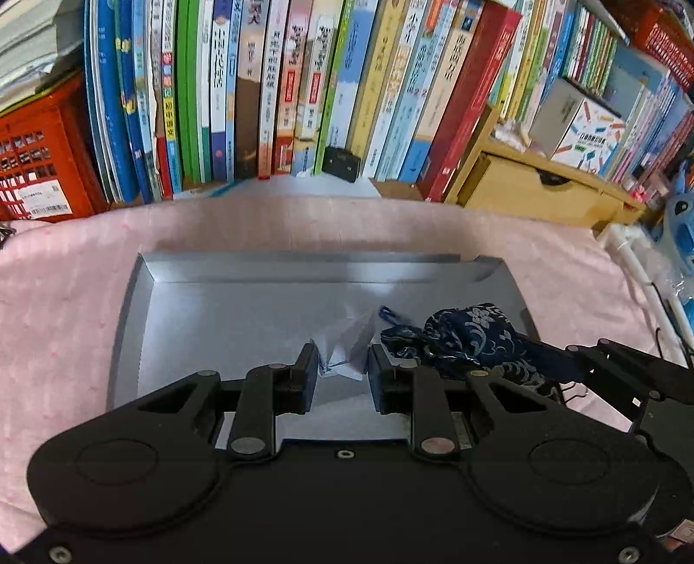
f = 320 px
From the lens, the spot at (242, 282) is about 23.0 cm away.
Looking through the camera, the spot at (292, 70) is about 23.5 cm away.
Along the depth axis, the spot at (623, 248) lies beyond the spot at (131, 252) by 13.5 cm.
The spot at (375, 15) is at a depth of 21.3 cm.
